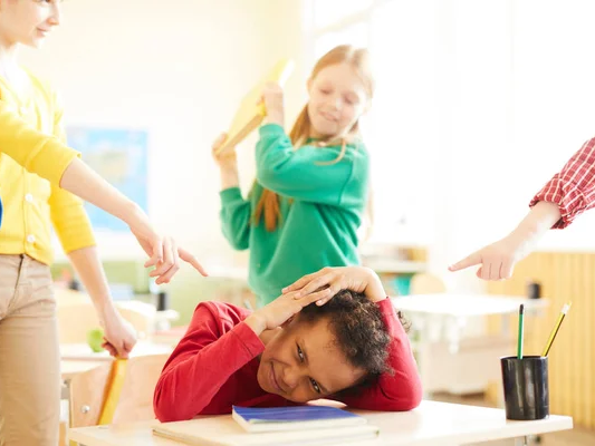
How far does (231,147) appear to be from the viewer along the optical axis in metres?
2.32

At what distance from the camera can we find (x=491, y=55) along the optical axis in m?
5.92

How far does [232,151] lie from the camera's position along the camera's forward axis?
2.35 meters

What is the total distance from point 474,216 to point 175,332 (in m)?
2.52

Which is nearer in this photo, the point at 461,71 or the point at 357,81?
the point at 357,81

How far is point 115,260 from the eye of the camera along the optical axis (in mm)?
7774

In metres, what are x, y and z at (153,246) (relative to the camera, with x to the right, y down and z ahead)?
(-0.24, 0.04, 1.41)

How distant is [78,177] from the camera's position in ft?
4.73

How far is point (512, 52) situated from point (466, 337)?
77.0 inches

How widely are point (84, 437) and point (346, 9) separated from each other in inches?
269

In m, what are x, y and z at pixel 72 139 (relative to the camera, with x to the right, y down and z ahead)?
(-2.07, -0.76, 7.68)

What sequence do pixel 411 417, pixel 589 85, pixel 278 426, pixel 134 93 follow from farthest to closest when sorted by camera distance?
pixel 134 93
pixel 589 85
pixel 411 417
pixel 278 426

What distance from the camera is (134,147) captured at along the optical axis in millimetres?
8005

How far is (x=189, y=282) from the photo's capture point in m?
8.18

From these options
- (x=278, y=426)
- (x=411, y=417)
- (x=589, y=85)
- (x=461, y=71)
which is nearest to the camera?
(x=278, y=426)

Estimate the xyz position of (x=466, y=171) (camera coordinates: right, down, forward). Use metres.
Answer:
(1.22, -0.37, 6.05)

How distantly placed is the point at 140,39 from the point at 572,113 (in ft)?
14.8

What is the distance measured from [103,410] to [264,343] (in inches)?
17.7

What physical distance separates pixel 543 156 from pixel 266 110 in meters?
3.60

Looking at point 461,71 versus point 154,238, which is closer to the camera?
point 154,238

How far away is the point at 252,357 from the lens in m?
1.43

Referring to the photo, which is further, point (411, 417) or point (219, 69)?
point (219, 69)

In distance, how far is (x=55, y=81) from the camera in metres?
7.63
